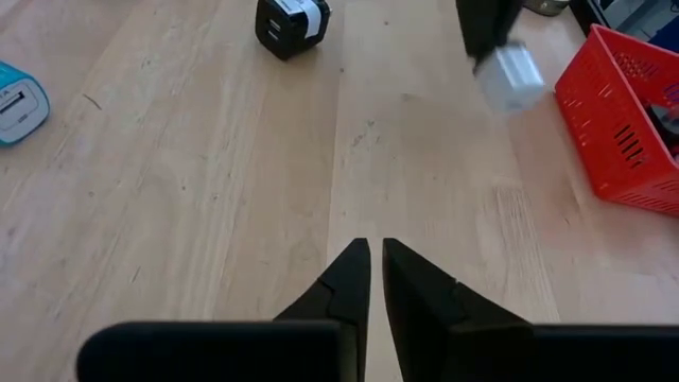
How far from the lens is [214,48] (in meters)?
0.223

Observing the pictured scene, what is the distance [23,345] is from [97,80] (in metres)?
0.134

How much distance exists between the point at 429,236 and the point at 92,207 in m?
0.169

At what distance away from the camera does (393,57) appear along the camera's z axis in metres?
0.276

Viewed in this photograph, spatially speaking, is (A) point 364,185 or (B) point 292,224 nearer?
(B) point 292,224

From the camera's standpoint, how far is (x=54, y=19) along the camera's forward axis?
0.197 metres

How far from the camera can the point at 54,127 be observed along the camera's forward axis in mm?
165

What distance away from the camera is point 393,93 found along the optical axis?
25.3 cm

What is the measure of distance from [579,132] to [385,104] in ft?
0.562

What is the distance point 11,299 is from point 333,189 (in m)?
0.143

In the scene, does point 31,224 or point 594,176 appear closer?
point 31,224

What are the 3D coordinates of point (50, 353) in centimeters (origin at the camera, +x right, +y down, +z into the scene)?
(-10.5, 5.8, 12.2)

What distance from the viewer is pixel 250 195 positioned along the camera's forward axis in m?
0.178

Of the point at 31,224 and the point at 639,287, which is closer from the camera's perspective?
the point at 31,224

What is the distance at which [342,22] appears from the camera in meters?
0.280

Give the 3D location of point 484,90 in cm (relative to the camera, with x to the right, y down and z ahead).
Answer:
(9.4, -6.7, 22.4)

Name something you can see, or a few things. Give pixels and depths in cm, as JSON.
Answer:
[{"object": "white plug", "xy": [509, 77], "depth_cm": 20.8}]

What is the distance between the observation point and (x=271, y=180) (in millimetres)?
186
